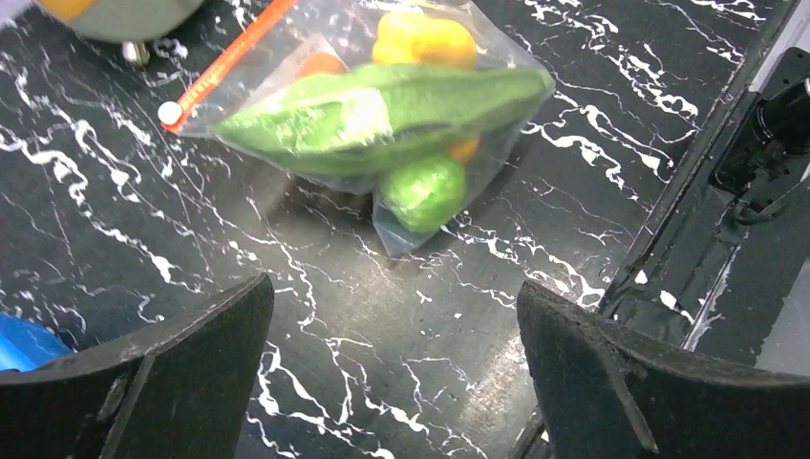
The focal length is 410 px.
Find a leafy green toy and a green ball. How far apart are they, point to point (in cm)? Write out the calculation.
Leafy green toy: at (358, 121), depth ≈ 28.4 cm
Green ball: at (423, 186), depth ≈ 32.2 cm
Offset across the image ≈ 6.2 cm
Depth offset = 32.2 − 28.4 = 3.8 cm
Total distance = √(offset across the image² + depth offset²) = √(6.2² + 3.8²) = 7.3 cm
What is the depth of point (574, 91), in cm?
43.5
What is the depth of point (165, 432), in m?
0.083
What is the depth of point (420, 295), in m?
0.373
